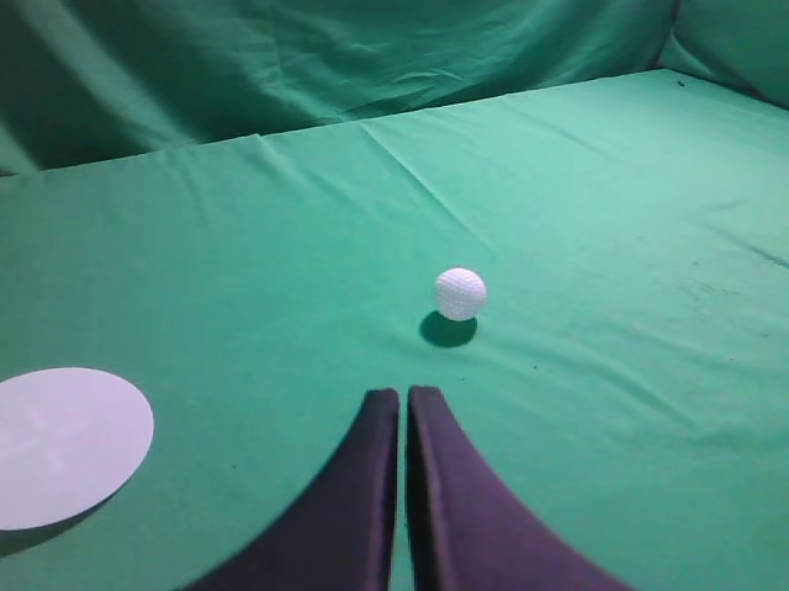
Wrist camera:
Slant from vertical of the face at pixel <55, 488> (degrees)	85
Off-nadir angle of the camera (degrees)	52
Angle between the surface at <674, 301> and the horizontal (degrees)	0
